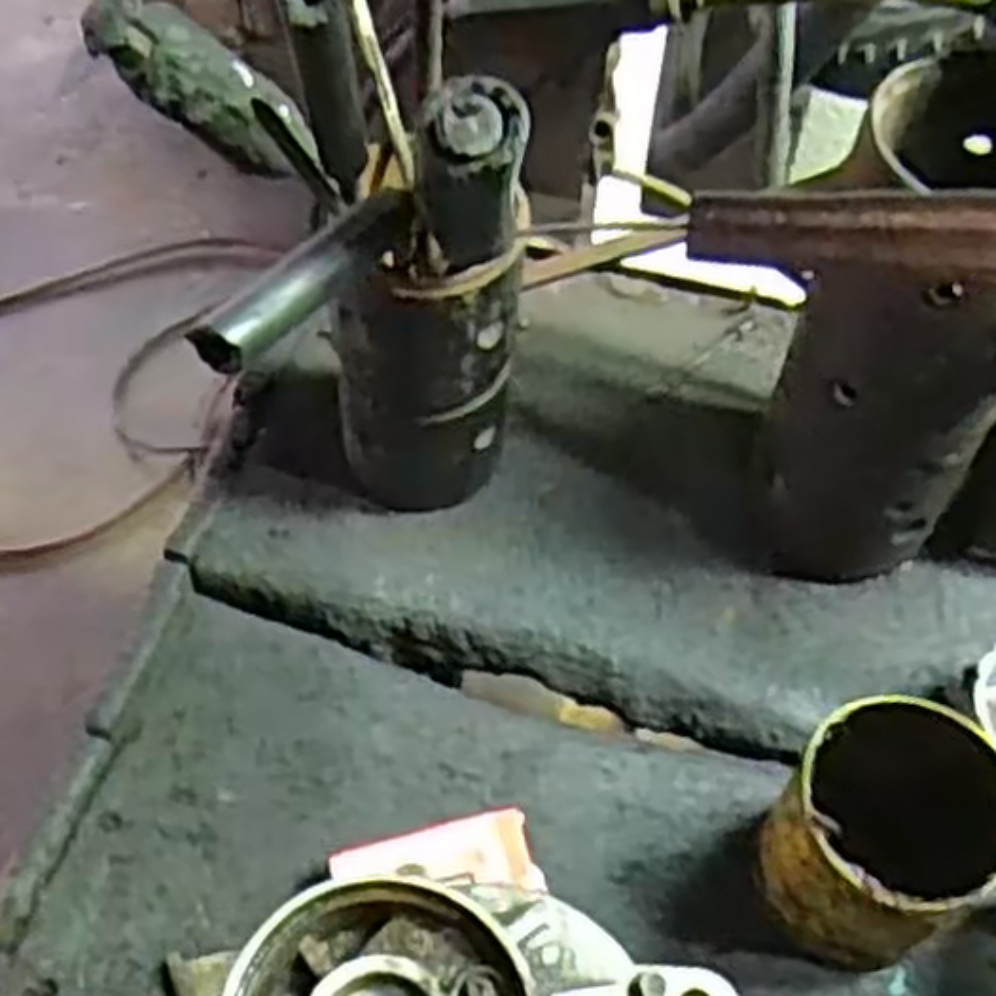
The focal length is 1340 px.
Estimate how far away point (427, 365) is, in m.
0.564
